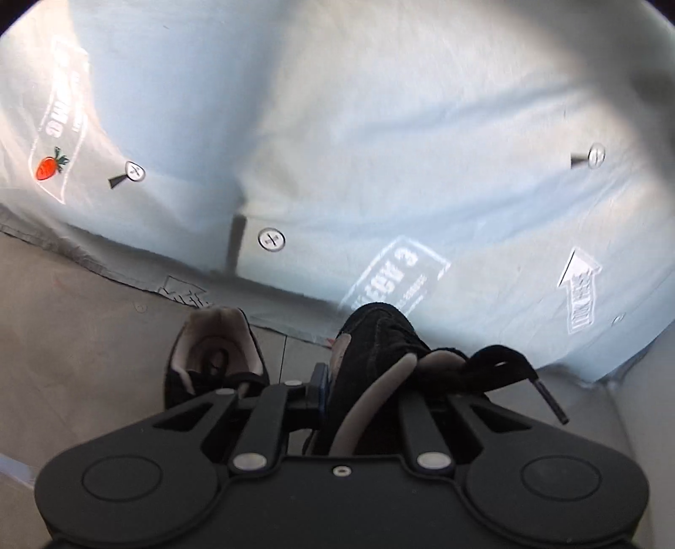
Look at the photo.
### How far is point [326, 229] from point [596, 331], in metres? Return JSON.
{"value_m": 0.538}

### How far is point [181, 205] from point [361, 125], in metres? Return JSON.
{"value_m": 0.226}

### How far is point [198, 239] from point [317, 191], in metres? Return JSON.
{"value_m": 0.163}

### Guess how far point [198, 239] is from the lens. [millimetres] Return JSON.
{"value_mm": 357}

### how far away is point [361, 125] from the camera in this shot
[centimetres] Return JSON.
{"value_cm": 26.6}

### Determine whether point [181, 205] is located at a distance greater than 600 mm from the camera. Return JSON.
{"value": false}

